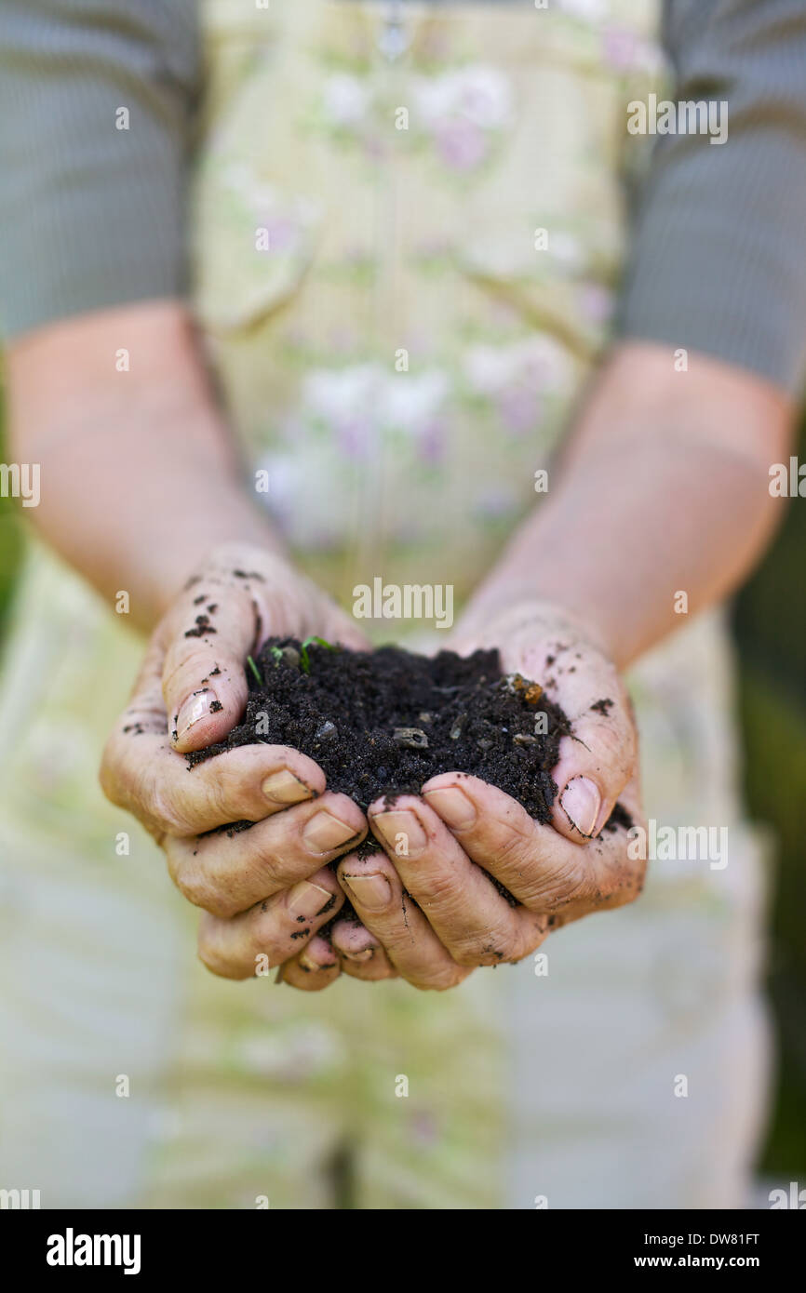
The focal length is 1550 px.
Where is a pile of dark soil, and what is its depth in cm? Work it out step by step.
Position in the image: (401, 720)
Edge pixels: (248, 699), (559, 741)
Span in the image = sqrt((559 - 248)^2 + (741 - 699)^2) = 314 px
True span ≈ 9.7 cm
Depth = focal length * true span / span in the image = 1550 * 9.7 / 314 = 47.9 cm
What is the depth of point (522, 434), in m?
0.622
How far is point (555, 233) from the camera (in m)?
0.614
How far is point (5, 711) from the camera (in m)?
0.670
